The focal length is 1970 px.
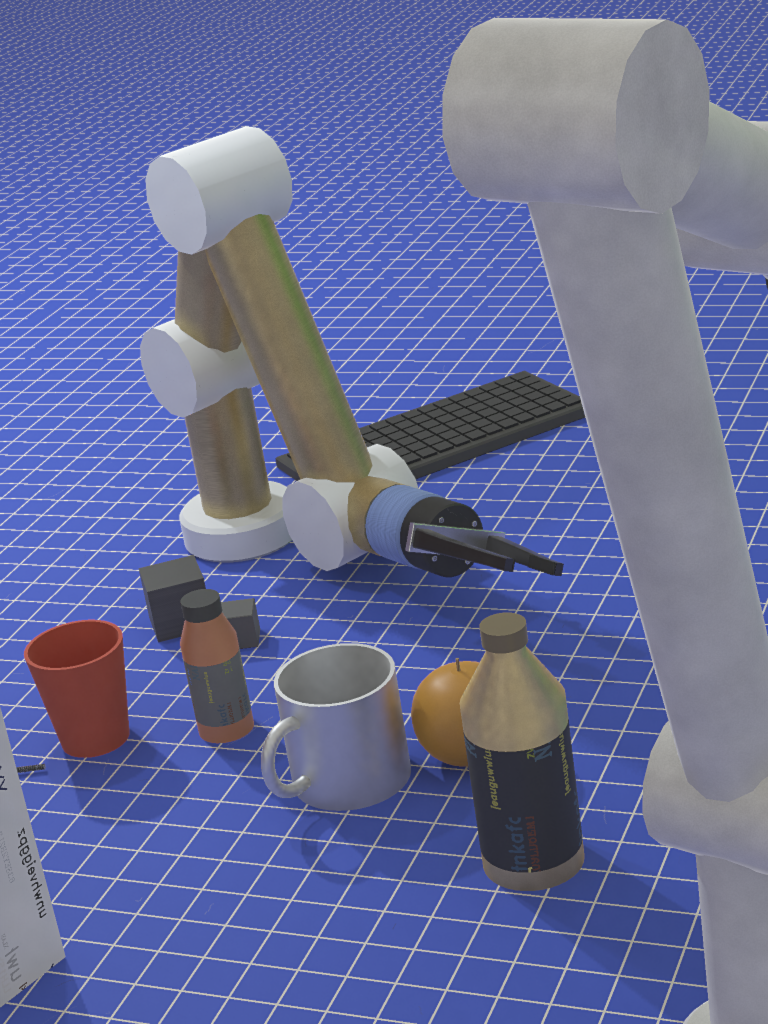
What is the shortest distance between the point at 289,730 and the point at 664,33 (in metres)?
0.737

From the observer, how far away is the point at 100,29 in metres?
4.254

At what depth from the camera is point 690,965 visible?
1213mm

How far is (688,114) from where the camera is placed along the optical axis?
2.577ft

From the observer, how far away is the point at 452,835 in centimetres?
137.3

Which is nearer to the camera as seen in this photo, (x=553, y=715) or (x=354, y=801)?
(x=553, y=715)

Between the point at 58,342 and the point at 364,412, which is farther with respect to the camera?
the point at 58,342

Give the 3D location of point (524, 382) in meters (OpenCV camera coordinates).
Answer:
(0.147, -0.135, 2.058)

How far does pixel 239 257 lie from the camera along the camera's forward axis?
1.647 m

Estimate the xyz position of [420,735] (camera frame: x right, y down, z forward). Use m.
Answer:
(0.026, 0.162, 1.430)

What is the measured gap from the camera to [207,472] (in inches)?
70.77

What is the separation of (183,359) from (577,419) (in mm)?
458

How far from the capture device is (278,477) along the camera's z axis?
196.9 cm

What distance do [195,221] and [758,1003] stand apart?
841 mm

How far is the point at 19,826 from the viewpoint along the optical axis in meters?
1.256

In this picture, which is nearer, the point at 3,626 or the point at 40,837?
the point at 40,837

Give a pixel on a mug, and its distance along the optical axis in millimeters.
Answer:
[342,736], 1392 millimeters

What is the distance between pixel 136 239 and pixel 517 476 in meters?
1.075

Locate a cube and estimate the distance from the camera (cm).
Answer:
[243,621], 164.7 cm
